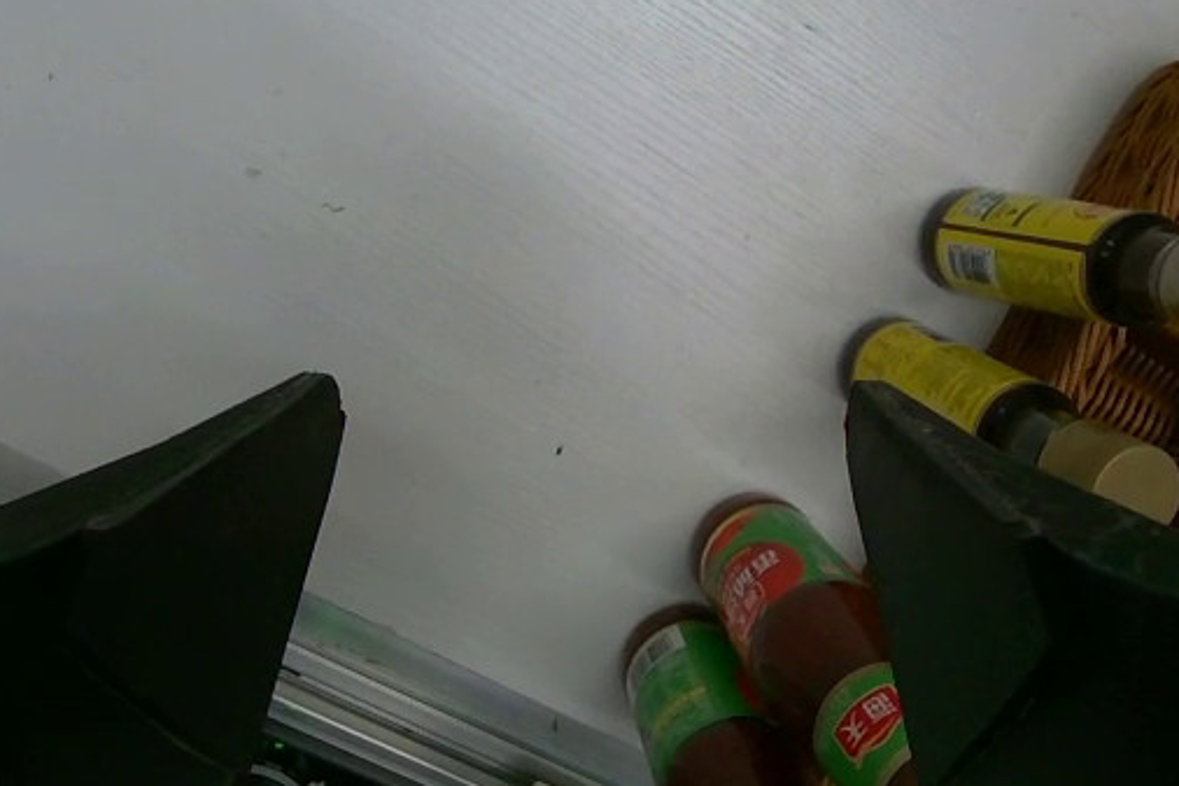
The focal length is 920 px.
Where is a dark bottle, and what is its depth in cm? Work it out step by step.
Location: (1045, 253)
Edge pixels: (1109, 319), (1126, 211)
Apparent size = √((1126 − 1109)² + (319 − 211)²) = 109 px
True size ≈ 3.4 cm
Depth = focal length × true size ÷ apparent size = 920 × 3.4 ÷ 109 = 28.7 cm
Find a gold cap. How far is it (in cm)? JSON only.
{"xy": [1091, 455], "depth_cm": 24.2}
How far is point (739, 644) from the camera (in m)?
0.32
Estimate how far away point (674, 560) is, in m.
0.38
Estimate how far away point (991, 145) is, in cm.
38.0
